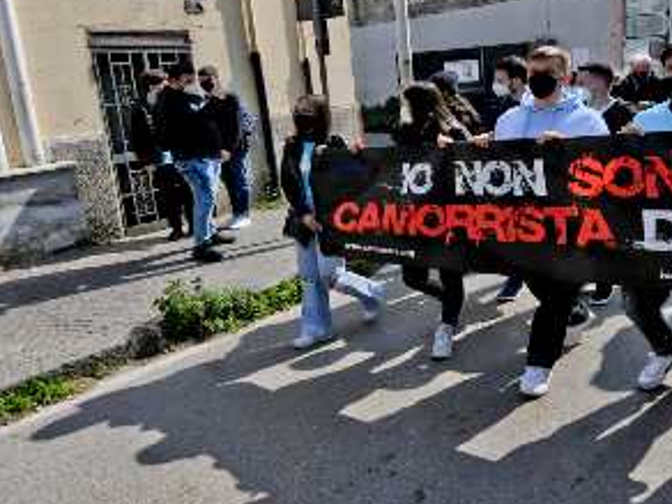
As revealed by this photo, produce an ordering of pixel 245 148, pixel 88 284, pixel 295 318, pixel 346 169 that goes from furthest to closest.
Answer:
pixel 245 148, pixel 88 284, pixel 295 318, pixel 346 169

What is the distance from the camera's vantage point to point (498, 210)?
368 cm

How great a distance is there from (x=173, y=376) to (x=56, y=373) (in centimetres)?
74

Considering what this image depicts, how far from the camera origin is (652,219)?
3.15 meters

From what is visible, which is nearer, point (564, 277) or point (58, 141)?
point (564, 277)

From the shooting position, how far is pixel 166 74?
7226 mm

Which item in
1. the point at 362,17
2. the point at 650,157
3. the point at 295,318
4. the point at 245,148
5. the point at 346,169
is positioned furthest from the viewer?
the point at 362,17

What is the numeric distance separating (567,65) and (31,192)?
5.55 metres

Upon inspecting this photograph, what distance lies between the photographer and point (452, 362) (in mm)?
4278

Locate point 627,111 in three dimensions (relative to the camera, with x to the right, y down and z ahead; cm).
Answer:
(230, -111, 513)

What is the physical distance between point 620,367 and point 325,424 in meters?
1.74

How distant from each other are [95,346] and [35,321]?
901 millimetres

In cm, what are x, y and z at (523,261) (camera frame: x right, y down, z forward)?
(103, 4, 366)

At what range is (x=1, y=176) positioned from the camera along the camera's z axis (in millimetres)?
6851

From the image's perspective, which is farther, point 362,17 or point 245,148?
point 362,17

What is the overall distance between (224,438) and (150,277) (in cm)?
311

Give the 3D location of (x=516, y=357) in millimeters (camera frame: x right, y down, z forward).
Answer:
(1130, 635, 4207)

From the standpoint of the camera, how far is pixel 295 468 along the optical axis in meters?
3.31

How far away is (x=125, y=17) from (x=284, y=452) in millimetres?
5871

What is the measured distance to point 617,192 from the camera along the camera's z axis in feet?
10.6

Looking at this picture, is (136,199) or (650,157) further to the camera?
(136,199)

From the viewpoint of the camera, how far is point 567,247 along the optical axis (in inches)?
136

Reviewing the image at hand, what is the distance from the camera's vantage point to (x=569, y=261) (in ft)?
11.4
